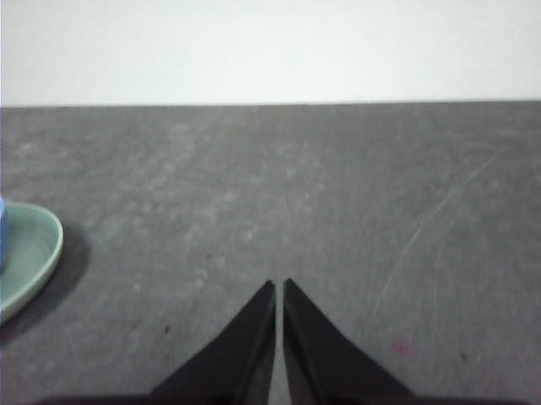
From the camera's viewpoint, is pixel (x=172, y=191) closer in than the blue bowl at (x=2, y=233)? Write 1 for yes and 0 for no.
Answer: 0
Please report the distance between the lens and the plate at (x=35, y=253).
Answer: Approx. 32.9 centimeters
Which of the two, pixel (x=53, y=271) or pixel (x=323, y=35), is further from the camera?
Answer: Pixel (x=323, y=35)
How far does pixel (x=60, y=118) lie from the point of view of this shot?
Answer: Approx. 68.3 centimeters
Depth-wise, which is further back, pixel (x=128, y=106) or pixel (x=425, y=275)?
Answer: Pixel (x=128, y=106)
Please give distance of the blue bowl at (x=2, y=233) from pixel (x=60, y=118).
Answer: Approx. 45.1 centimeters
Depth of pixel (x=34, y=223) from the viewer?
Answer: Approx. 35.6 centimeters
